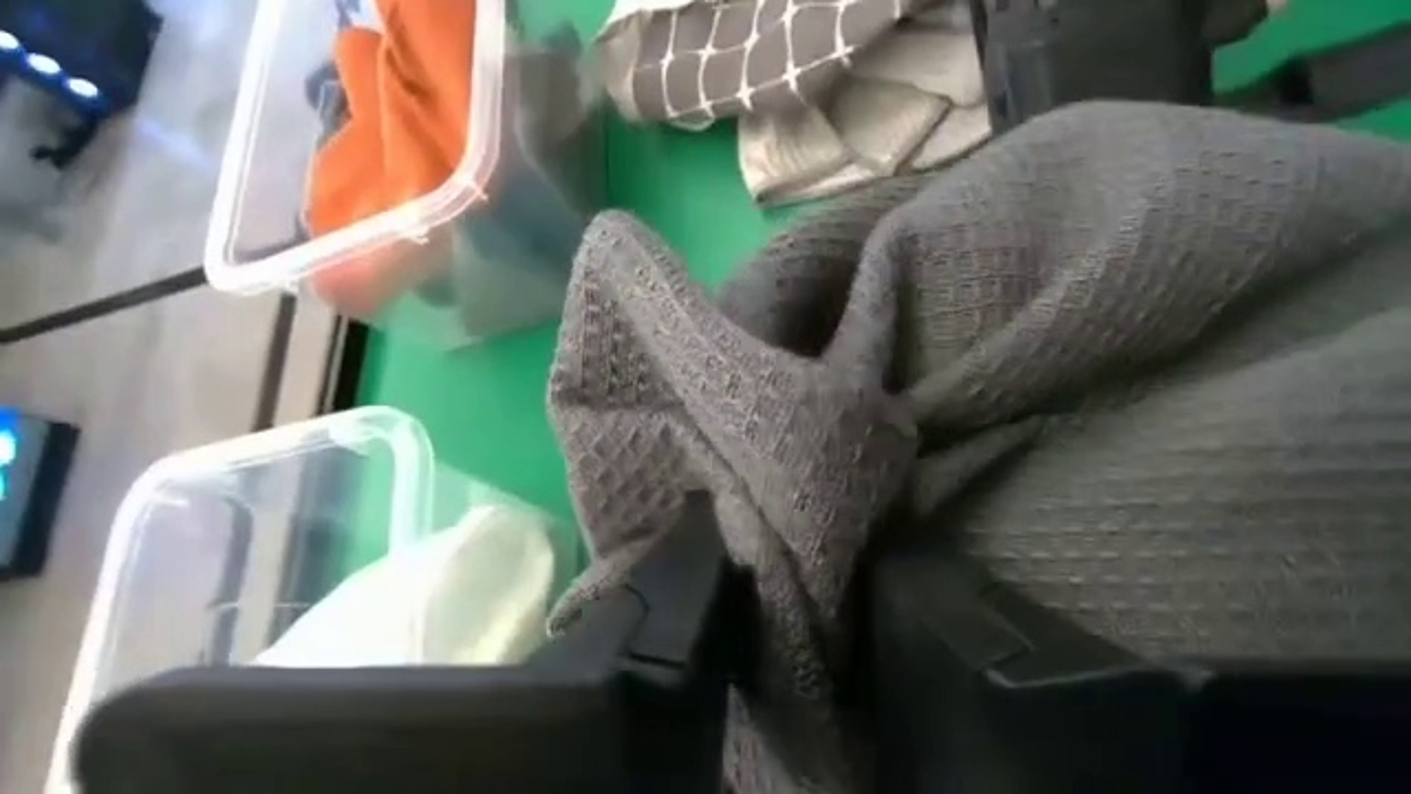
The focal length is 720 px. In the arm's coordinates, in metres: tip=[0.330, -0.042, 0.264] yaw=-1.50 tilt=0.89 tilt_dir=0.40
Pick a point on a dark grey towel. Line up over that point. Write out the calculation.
Dark grey towel: pixel (759, 519)
Where the gripper would land: (777, 529)
Error right in the picture ≈ 0.005 m, ignoring height (the point only appears left of the landing spot because of the viewpoint)
Error up in the picture ≈ -0.007 m
Picture right, in the arm's axes = (cos(yaw), sin(yaw)) = (cos(-1.50), sin(-1.50)) = (0.071, -0.997)
Picture up, in the arm's axes = (-sin(yaw), cos(yaw)) = (0.997, 0.071)
Move = error right × picture right + error up × picture up = 0.005 × (0.071, -0.997) + (-0.007) × (0.997, 0.071) = (-0.007, -0.005) m
Target = tip + move = (0.330, -0.042) + (-0.007, -0.005) = (0.323, -0.047) m
Length of the move = √((-0.007)² + (-0.005)²) = 0.009 m
Lined up before the move (within 0.02 m)? 0.009 < 0.02, so yes
